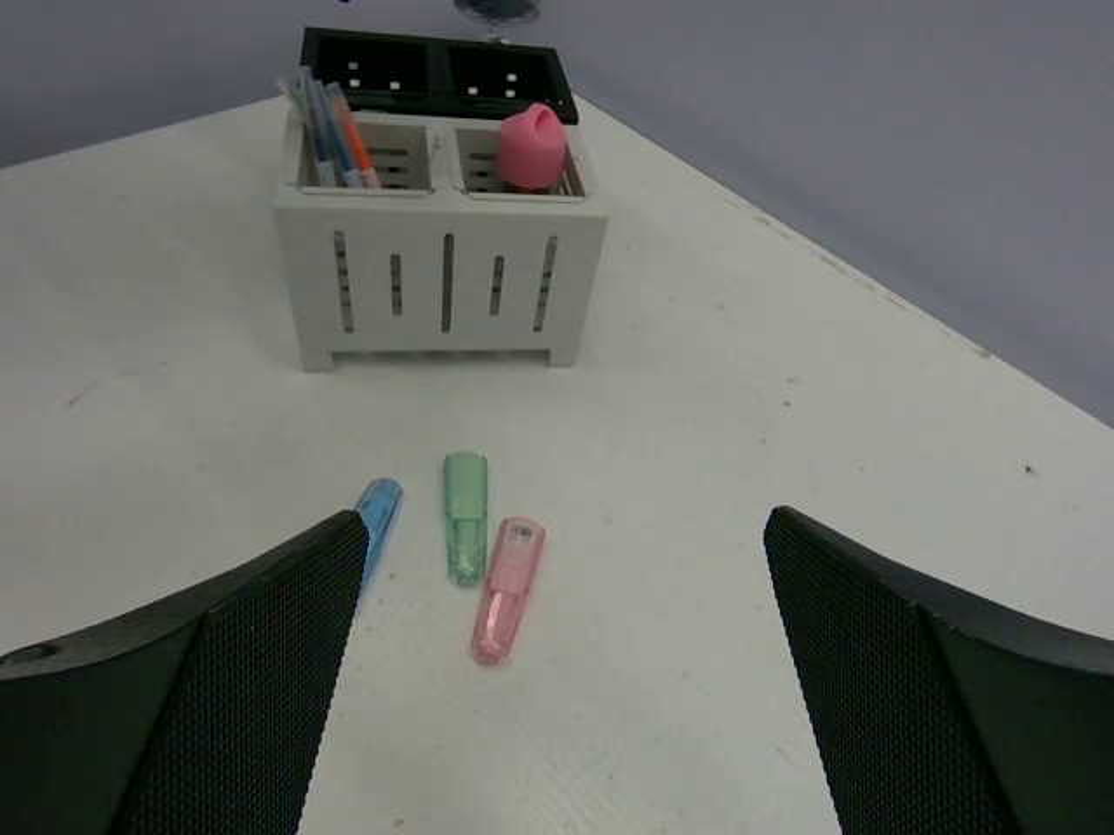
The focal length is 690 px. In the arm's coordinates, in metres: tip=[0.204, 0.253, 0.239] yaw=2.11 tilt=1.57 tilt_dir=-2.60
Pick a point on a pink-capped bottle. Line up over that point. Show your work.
Pink-capped bottle: pixel (519, 540)
Going straight down, the gripper lands at: (499, 769)
Gap right in the image ≈ 0.002 m
Gap up in the image ≈ 0.119 m
Image right, in the arm's axes = (cos(yaw), sin(yaw)) = (cos(2.11), sin(2.11)) = (-0.513, 0.858)
Image up, in the arm's axes = (-sin(yaw), cos(yaw)) = (-0.858, -0.513)
Move = gap right · image right + gap up · image up = 0.002 · (-0.513, 0.858) + 0.119 · (-0.858, -0.513) = (-0.103, -0.059) m
Target = tip + move = (0.204, 0.253) + (-0.103, -0.059) = (0.101, 0.194) m
Distance to move = √((-0.103)² + (-0.059)²) = 0.119 m
Lined up already (within 0.02 m)? 0.119 ≥ 0.02, so no
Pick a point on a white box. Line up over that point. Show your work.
White box: pixel (427, 261)
Going straight down, the gripper lands at: (499, 769)
Gap right in the image ≈ -0.067 m
Gap up in the image ≈ 0.253 m
Image right, in the arm's axes = (cos(yaw), sin(yaw)) = (cos(2.11), sin(2.11)) = (-0.513, 0.858)
Image up, in the arm's axes = (-sin(yaw), cos(yaw)) = (-0.858, -0.513)
Move = gap right · image right + gap up · image up = -0.067 · (-0.513, 0.858) + 0.253 · (-0.858, -0.513) = (-0.183, -0.187) m
Target = tip + move = (0.204, 0.253) + (-0.183, -0.187) = (0.021, 0.066) m
Distance to move = √((-0.183)² + (-0.187)²) = 0.262 m
Lined up already (within 0.02 m)? 0.262 ≥ 0.02, so no
